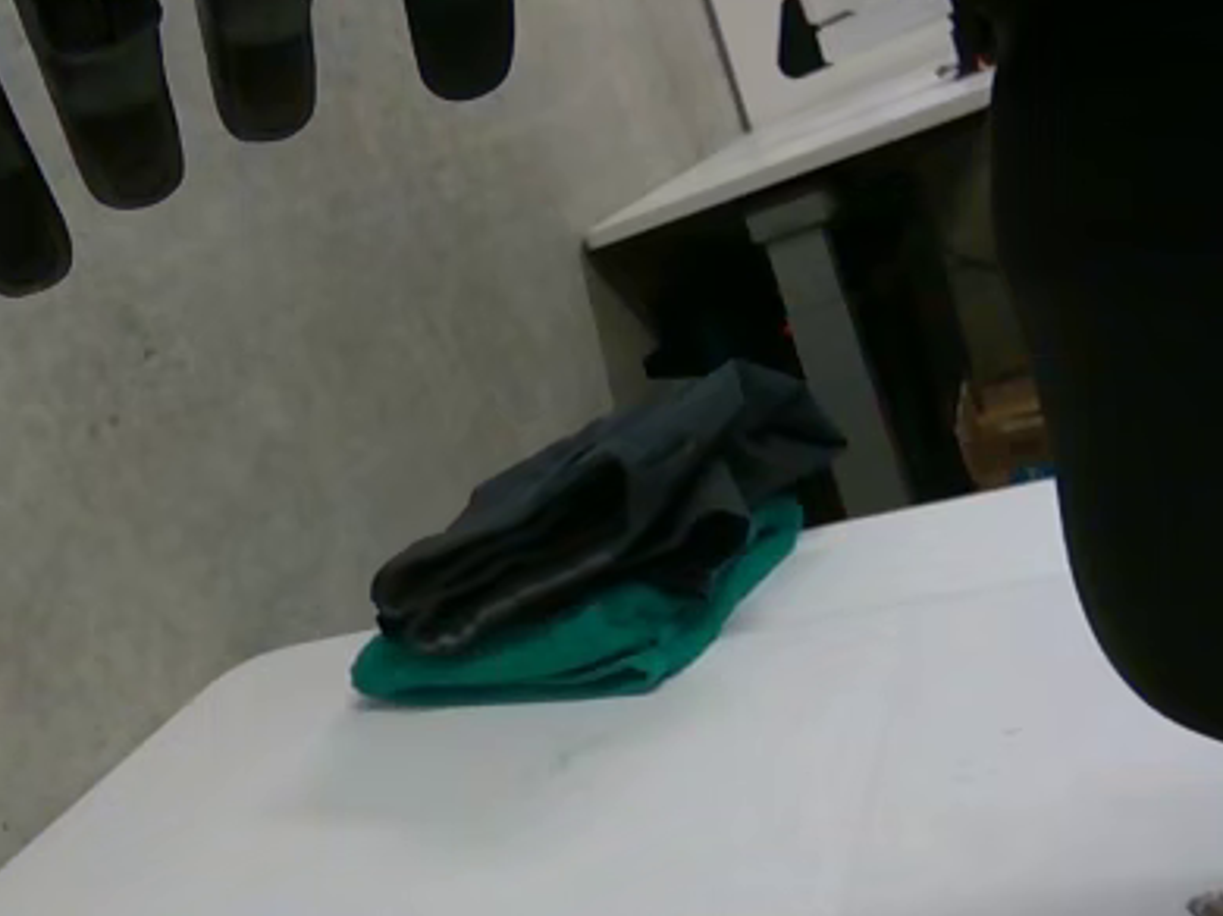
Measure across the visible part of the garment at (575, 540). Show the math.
Physical size: about 28.3 cm
Edges: (380, 624), (836, 430)
Apparent size = sqrt((836 - 380)^2 + (624 - 430)^2) = 496 px
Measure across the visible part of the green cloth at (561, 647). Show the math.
Physical size: about 22.2 cm
Edges: (403, 702), (762, 579)
Apparent size = sqrt((762 - 403)^2 + (702 - 579)^2) = 379 px
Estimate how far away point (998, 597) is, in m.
0.575
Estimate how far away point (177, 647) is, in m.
0.931
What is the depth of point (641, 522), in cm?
61.4
